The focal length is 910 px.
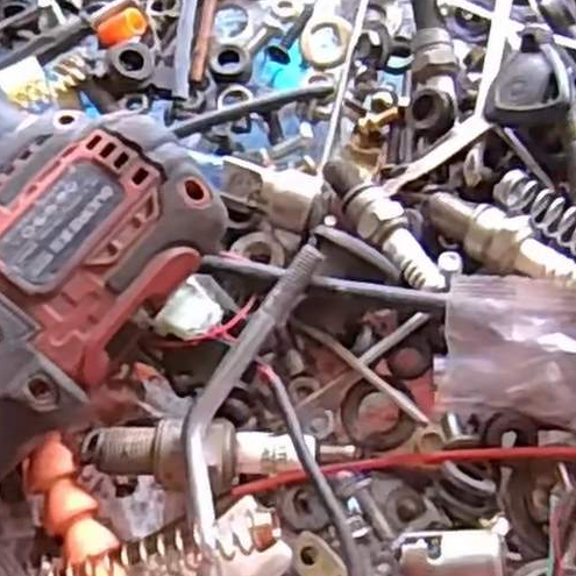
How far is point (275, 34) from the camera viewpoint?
341 mm

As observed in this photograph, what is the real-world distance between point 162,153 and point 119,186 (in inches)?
0.58

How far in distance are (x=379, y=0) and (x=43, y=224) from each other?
168 mm

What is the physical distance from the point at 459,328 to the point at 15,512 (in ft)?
0.464

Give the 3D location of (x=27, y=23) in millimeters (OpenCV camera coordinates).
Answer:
(-100, -102, 351)

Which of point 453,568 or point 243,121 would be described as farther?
point 243,121

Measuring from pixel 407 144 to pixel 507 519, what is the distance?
12.8 cm

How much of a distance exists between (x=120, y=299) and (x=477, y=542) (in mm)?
116

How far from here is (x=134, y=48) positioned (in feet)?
1.081

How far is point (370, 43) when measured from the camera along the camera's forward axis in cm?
32.4

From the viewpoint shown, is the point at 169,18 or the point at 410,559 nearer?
the point at 410,559

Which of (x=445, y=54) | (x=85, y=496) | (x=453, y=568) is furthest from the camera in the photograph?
(x=445, y=54)

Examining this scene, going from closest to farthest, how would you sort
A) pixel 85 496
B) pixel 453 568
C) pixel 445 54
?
1. pixel 453 568
2. pixel 85 496
3. pixel 445 54

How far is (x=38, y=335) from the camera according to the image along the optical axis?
0.792ft

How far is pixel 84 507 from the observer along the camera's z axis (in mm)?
275

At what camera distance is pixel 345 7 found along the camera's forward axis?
346 mm

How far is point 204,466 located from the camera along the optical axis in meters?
0.265

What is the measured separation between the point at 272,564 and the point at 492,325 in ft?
0.297

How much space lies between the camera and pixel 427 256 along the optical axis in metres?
0.283

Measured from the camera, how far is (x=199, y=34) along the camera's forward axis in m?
0.342

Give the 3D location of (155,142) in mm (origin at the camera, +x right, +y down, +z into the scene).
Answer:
(-36, -40, 251)

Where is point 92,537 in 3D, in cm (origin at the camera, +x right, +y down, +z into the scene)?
(-5.4, 6.9, 27.1)

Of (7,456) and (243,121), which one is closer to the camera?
(7,456)
